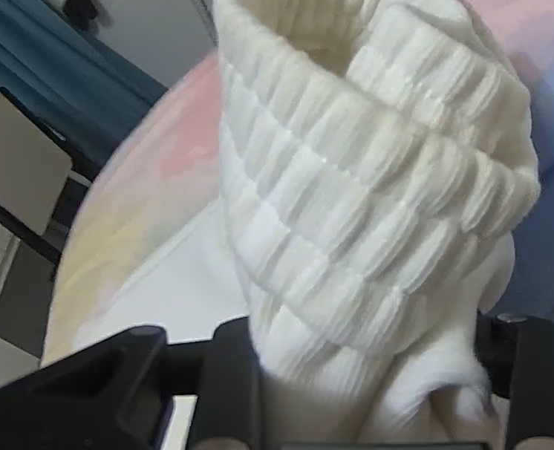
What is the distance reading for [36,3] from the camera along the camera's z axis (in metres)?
1.708

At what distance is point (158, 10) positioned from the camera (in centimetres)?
183.4

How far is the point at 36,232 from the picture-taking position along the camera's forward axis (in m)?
1.467

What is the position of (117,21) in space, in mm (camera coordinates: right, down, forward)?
(-608, -719, 1872)

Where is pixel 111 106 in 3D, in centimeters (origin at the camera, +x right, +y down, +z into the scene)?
(-62.9, -42.5, 197.4)

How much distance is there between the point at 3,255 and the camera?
156.8 cm

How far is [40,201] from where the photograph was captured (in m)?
1.520

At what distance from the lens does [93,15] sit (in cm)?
182.2

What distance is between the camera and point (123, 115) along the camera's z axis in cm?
199.7

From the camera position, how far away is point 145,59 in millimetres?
1971

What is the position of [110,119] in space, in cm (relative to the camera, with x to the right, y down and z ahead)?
(-64.3, -38.4, 200.8)

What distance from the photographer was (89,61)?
185.2 centimetres
